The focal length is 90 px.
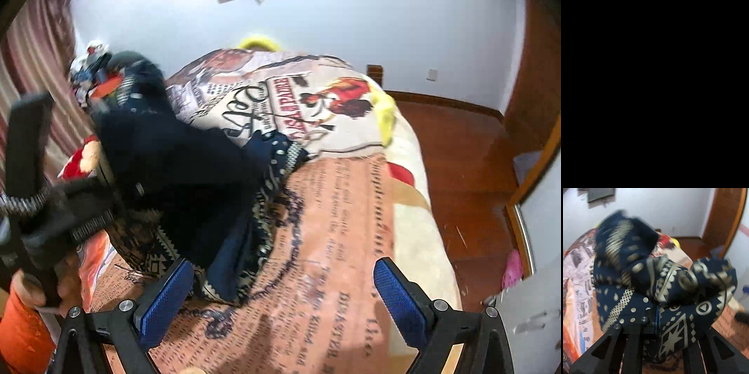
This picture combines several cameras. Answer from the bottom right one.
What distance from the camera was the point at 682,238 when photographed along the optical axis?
1.758 meters

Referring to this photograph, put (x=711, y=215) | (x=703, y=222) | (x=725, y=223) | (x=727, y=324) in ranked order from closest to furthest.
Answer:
(x=727, y=324), (x=725, y=223), (x=711, y=215), (x=703, y=222)

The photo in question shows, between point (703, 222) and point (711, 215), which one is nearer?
point (711, 215)

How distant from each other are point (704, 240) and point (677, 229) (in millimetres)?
773

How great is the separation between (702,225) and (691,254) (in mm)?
1046

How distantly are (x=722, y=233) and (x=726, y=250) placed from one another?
0.768 metres

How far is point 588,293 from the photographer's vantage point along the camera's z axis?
0.259 meters

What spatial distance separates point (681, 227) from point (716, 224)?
2.653 ft

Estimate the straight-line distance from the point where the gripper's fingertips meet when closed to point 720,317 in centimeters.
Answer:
17.8

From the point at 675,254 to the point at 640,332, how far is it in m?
0.369

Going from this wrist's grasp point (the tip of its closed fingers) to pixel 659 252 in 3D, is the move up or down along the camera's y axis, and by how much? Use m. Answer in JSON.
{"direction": "up", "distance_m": 0.164}

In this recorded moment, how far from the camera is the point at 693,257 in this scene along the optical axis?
4.447 ft

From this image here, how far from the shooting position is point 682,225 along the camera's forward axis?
149.2 cm

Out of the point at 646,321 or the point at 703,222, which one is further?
the point at 703,222

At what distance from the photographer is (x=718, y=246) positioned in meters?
1.419

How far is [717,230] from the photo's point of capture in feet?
4.173

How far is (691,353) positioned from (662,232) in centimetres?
177.2

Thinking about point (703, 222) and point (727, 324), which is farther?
point (703, 222)

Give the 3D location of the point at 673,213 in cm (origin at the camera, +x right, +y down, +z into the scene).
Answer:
(28.6, -122.4, 123.5)

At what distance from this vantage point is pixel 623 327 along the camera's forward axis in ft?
0.226

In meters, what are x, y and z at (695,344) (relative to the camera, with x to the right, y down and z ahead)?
(0.028, 0.047, 0.047)

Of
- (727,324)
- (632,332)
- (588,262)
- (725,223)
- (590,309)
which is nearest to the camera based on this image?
(632,332)

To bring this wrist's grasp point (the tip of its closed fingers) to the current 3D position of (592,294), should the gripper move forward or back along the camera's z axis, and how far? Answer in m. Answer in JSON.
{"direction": "forward", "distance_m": 0.126}

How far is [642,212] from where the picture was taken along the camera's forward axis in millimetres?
1062

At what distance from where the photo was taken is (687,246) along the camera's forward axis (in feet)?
5.199

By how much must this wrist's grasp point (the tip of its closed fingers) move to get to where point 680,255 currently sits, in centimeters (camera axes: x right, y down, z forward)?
(9.8, -15.1, 24.3)

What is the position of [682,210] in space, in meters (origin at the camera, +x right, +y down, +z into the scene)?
(0.472, -1.339, 1.210)
